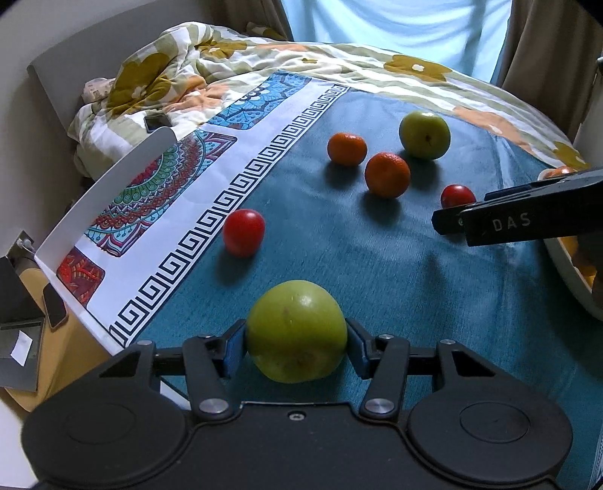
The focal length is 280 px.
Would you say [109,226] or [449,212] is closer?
[449,212]

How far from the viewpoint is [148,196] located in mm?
247

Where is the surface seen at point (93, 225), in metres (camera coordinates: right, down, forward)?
(-0.196, -0.035, 0.218)

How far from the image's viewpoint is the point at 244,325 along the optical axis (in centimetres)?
13.1

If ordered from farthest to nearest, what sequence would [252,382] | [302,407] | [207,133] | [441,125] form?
[207,133] → [441,125] → [252,382] → [302,407]

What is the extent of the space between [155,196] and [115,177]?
4.8cm

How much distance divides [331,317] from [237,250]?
94 millimetres

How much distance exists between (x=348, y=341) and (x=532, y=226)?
112 millimetres

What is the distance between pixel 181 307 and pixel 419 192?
0.219 m

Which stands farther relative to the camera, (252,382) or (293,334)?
(252,382)

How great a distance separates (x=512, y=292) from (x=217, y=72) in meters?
1.110

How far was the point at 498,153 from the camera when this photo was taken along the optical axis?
10.79 inches

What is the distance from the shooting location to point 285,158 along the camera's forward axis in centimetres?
26.5

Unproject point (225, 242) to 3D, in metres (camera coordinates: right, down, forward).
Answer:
(-0.050, -0.013, 0.192)

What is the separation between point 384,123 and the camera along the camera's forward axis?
302 mm

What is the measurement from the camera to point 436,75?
830 mm

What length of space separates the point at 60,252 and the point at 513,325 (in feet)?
1.269

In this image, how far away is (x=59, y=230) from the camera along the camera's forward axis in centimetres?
18.6

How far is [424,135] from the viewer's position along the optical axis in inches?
9.09

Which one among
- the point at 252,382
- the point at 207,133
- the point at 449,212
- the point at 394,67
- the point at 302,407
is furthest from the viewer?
the point at 394,67

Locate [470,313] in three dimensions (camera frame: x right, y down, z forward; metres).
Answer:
(0.122, 0.037, 0.168)

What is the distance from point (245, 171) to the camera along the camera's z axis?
0.839 ft

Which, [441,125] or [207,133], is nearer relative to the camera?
[441,125]
